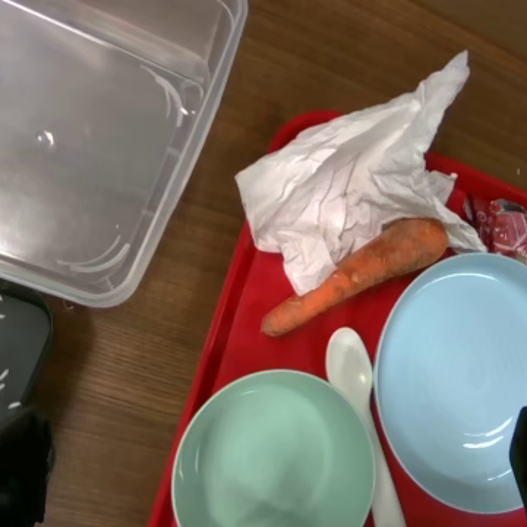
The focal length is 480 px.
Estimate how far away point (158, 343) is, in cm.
31.0
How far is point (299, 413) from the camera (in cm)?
31.8
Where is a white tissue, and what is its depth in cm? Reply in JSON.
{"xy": [346, 182], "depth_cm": 33.0}
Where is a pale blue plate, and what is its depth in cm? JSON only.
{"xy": [482, 356], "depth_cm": 36.5}
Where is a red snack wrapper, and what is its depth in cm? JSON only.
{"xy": [517, 236], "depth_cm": 38.2}
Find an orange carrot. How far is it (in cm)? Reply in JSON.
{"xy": [407, 248], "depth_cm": 32.4}
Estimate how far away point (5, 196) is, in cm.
29.6
